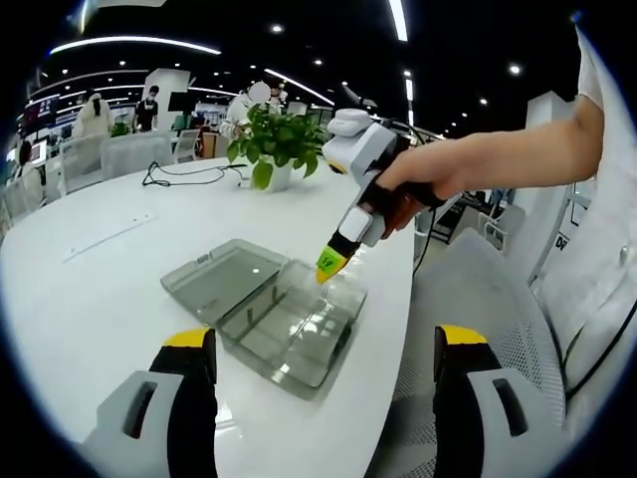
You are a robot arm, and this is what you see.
[request] Who's farther from the camera here, the box at pixel <284, 330> or the spot at pixel <376, 206>?
[reply] the box at pixel <284, 330>
[request] Which one is farther, camera-wise: the spot at pixel <169, 230> or the spot at pixel <242, 300>?
[reply] the spot at pixel <169, 230>
[request] Tell me if the spot at pixel <251, 125> is farther away than the spot at pixel <410, 309>. Write 1 for yes and 0 for no.
[reply] 1
[request] What's the distance to the spot at pixel <148, 306> from the camera position?
[reply] 0.195 metres
[request] In the actual world, the spot at pixel <148, 306> is how far from the spot at pixel <410, 309>?
[reply] 0.407 metres
[request] Quick one: depth of the spot at pixel <342, 168>?
[reply] 0.222 metres
